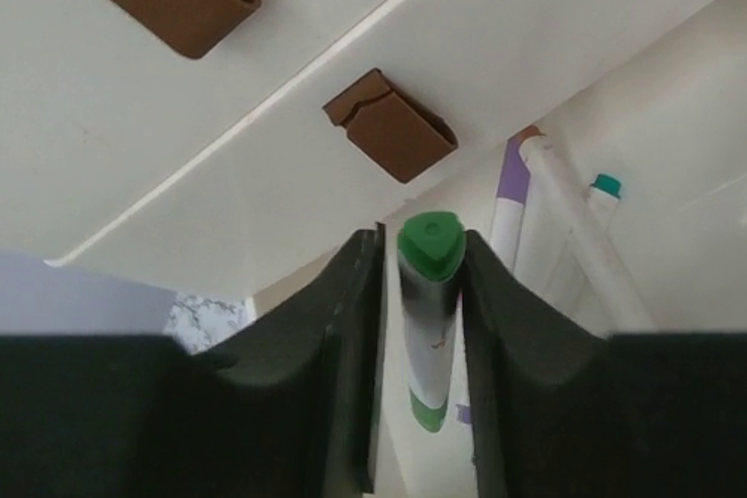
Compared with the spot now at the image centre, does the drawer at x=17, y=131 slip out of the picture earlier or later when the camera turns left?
later

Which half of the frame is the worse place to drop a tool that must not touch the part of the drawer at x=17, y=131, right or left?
left

